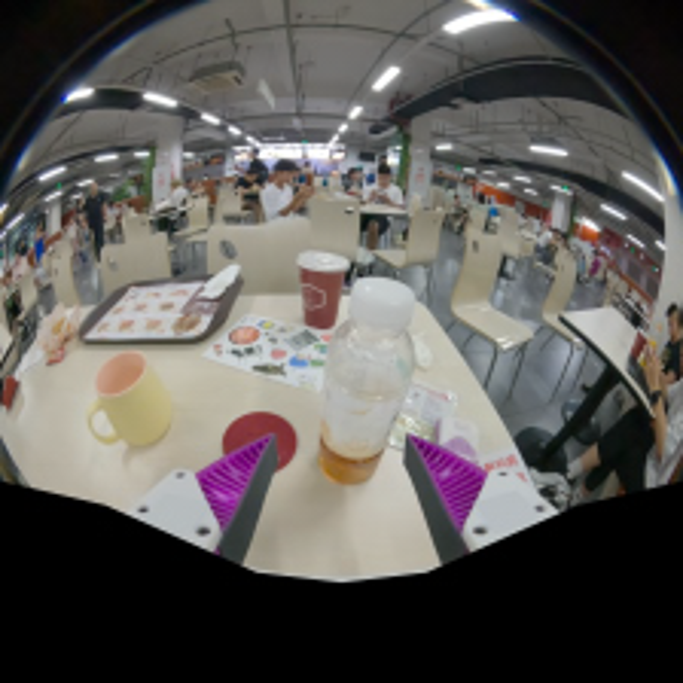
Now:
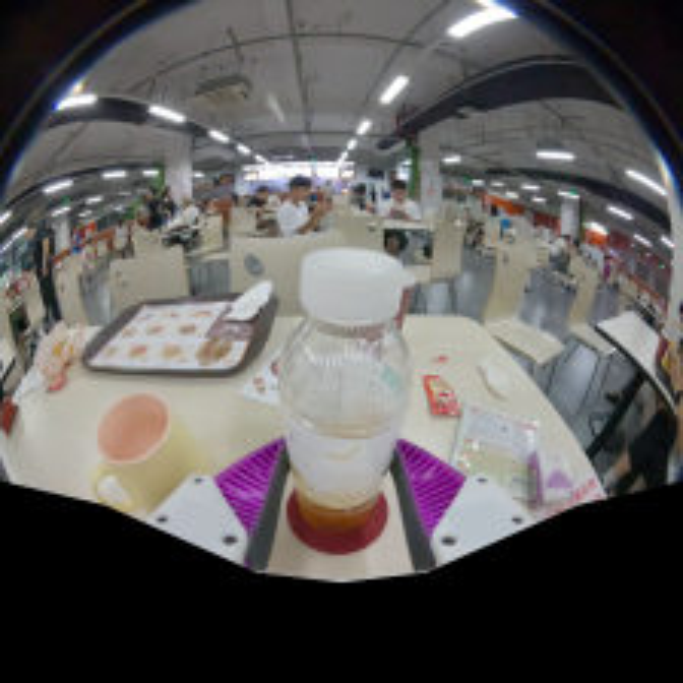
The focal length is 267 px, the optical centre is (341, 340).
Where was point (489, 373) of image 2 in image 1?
[416, 347]
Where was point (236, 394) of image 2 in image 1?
[200, 357]
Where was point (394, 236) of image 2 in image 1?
[376, 220]
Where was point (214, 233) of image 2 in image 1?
[201, 214]
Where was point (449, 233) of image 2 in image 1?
[426, 219]
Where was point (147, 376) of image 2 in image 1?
[133, 345]
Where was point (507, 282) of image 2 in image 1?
[478, 268]
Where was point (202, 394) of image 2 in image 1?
[174, 357]
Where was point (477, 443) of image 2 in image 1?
hidden
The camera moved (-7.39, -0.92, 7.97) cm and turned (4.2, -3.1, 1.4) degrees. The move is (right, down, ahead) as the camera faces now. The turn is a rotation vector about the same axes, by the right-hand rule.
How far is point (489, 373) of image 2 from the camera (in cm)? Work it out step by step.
In image 1: (416, 347)
Lens distortion: too large to triangulate
Depth by eye ≈ 36.9 cm
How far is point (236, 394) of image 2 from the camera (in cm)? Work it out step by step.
In image 1: (200, 357)
Lens distortion: too large to triangulate
Depth by eye ≈ 32.8 cm
